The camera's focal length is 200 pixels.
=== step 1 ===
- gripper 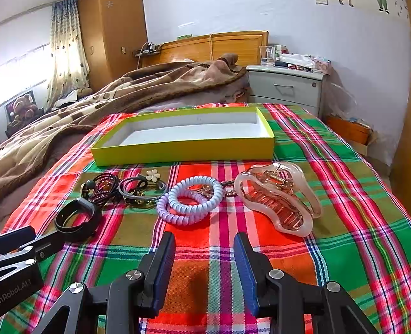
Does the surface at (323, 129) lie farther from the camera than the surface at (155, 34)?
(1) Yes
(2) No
(2)

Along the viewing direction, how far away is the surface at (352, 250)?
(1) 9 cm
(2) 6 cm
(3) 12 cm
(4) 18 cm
(3)

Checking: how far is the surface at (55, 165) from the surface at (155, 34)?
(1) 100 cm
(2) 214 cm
(2)

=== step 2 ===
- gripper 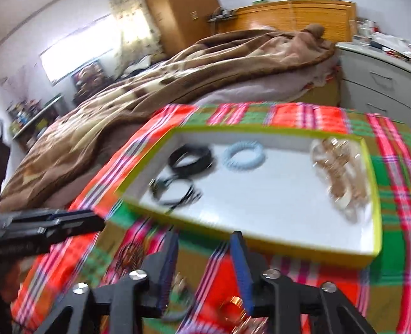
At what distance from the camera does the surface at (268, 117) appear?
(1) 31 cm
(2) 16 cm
(1)

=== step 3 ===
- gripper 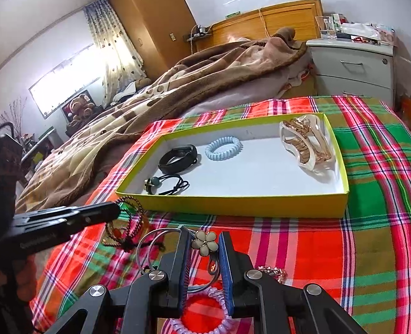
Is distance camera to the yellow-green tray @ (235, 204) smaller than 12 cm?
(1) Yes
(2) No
(2)

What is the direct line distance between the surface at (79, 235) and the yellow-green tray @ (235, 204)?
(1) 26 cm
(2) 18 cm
(1)

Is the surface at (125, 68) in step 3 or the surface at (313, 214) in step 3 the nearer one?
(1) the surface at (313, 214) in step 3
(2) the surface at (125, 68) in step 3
(1)

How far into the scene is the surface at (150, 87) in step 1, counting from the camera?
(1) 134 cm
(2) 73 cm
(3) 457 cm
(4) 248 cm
(2)

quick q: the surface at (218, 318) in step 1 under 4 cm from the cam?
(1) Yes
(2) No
(2)

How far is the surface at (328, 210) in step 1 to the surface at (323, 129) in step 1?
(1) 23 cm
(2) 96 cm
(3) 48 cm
(1)

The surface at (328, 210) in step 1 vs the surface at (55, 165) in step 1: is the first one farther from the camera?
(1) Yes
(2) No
(2)

